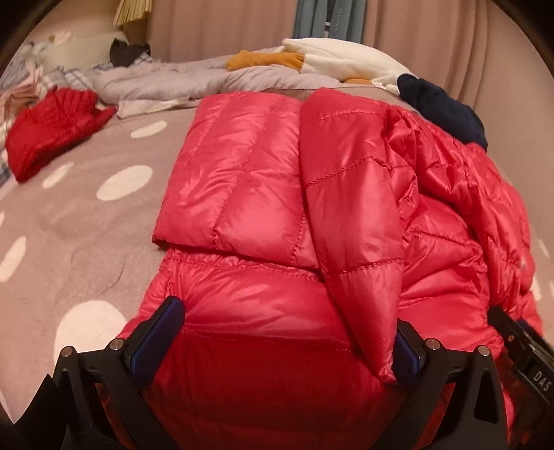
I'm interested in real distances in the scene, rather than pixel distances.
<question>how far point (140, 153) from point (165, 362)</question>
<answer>249 mm</answer>
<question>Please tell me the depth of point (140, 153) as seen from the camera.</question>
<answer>218 mm</answer>
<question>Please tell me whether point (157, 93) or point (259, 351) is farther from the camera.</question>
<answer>Point (157, 93)</answer>
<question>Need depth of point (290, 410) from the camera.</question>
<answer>64 mm</answer>
